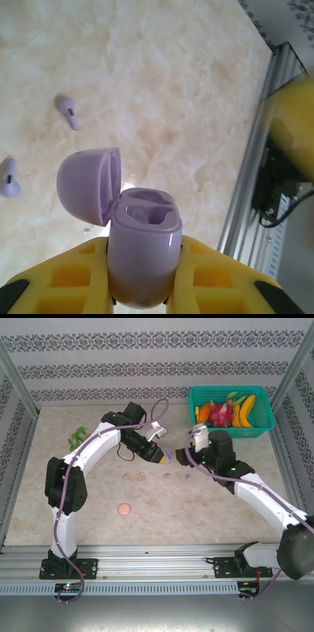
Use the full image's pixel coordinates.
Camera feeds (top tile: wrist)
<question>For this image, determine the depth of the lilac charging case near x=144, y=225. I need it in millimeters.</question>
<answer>70 millimeters</answer>
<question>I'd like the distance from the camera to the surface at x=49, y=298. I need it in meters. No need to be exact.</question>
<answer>0.06 meters</answer>
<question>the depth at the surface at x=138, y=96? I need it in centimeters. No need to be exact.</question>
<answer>32 centimeters</answer>
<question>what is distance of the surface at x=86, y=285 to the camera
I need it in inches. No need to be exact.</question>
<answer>3 inches</answer>
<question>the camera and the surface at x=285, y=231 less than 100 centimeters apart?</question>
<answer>yes</answer>
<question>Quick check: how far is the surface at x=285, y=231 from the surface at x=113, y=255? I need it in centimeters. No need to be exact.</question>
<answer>51 centimeters</answer>
